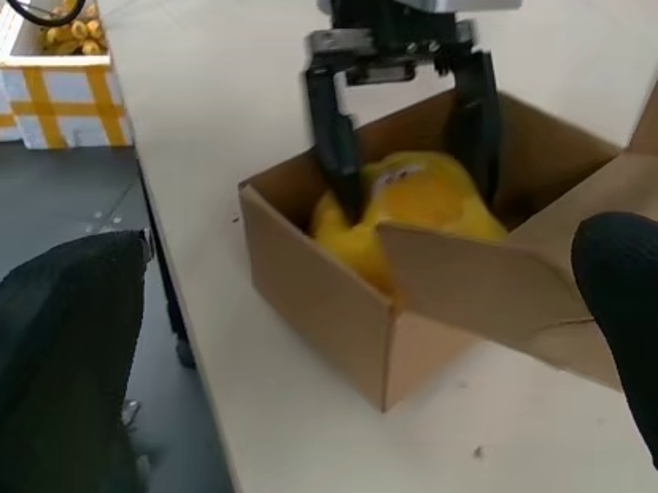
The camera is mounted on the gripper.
### Depth estimate for pixel [337, 446], please. Report lengths in centimetres. Just the number.
24.6

### Compare pixel [124, 315] with pixel [0, 43]: which one is closer to the camera?
pixel [124, 315]

### Next, the distance between pixel [0, 43] and pixel [124, 315]. Report lengths in centimetres. Just the number.
141.1

### Pick the farther one: pixel [58, 120] or pixel [480, 151].
pixel [58, 120]

### Give me the depth of pixel [216, 427]. Report lengths in centimetres. Just the number.
25.1

